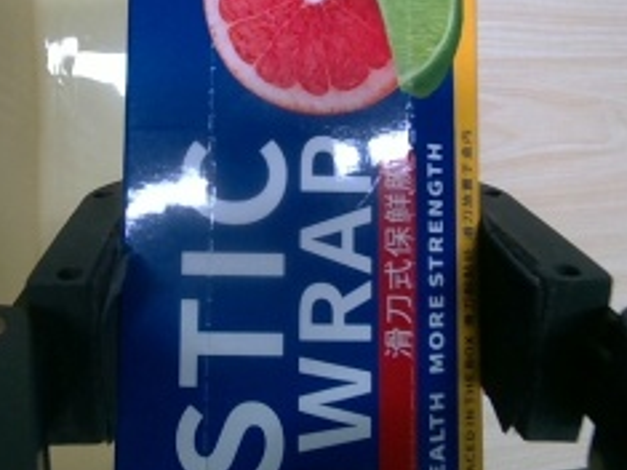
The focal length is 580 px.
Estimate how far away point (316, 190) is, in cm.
8.3
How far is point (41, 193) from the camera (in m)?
0.341
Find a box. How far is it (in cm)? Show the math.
Pixel: (300, 364)
Endpoints: (126, 184), (476, 184)
Apparent span = 476 − 126 = 350 px
True span ≈ 5.1 cm
Depth = focal length × true span / apparent span = 580 × 5.1 / 350 = 8.5 cm
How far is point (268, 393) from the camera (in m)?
0.081
